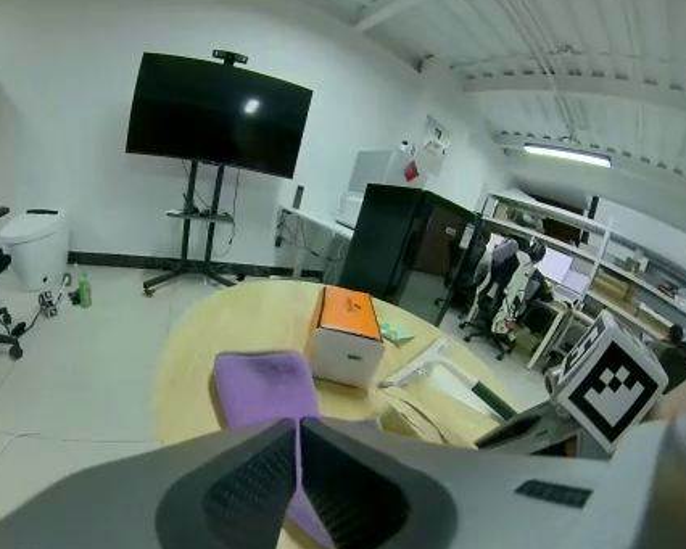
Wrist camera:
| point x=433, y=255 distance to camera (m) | 1.13 |
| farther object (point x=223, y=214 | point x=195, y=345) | point x=223, y=214 |
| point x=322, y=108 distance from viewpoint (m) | 2.71 |
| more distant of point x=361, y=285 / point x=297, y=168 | point x=297, y=168 |
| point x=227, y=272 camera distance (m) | 2.80 |
